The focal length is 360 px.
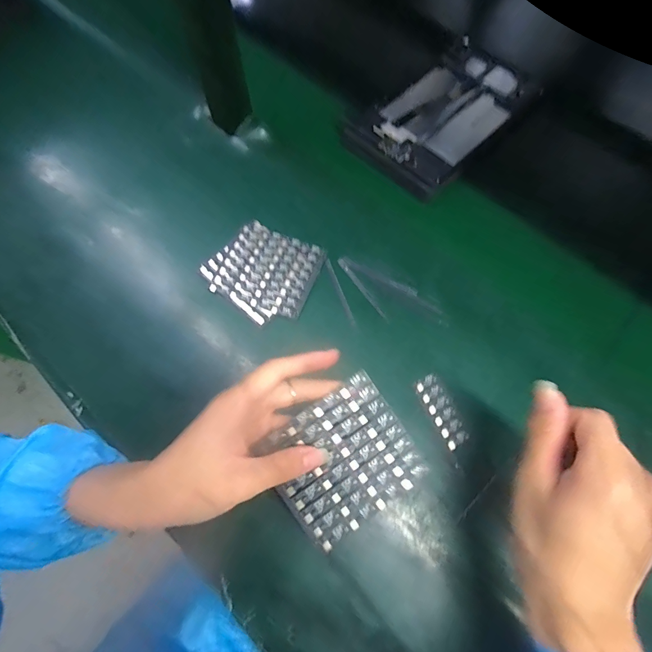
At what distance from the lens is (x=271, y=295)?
39.9 cm

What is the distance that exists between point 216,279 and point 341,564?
0.308 meters

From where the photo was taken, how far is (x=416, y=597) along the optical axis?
0.978ft

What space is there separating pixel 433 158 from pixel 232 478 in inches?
16.54

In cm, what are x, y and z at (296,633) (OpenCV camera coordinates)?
(-2.4, 25.0, 29.3)

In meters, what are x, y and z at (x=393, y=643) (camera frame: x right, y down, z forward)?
(0.054, 0.253, 0.287)

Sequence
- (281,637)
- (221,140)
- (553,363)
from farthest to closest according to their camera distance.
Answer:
(221,140) > (553,363) > (281,637)

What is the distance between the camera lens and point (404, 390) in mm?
365

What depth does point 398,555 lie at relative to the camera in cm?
31.1

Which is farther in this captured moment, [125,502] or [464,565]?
[464,565]

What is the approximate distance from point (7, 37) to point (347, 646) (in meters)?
0.880

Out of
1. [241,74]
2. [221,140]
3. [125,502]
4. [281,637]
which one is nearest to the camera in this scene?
[125,502]

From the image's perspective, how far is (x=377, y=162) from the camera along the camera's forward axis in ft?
1.469

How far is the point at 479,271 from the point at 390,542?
11.82 inches

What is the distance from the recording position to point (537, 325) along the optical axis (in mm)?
394

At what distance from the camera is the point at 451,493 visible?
1.083 feet

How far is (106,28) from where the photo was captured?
0.721 metres

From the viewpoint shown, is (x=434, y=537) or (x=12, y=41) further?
(x=12, y=41)

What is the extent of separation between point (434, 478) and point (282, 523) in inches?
5.72

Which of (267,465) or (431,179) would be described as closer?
(267,465)

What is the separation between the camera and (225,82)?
437 mm

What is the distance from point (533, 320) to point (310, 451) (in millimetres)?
290

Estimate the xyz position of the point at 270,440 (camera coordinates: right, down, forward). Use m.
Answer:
(-0.042, 0.088, 0.276)
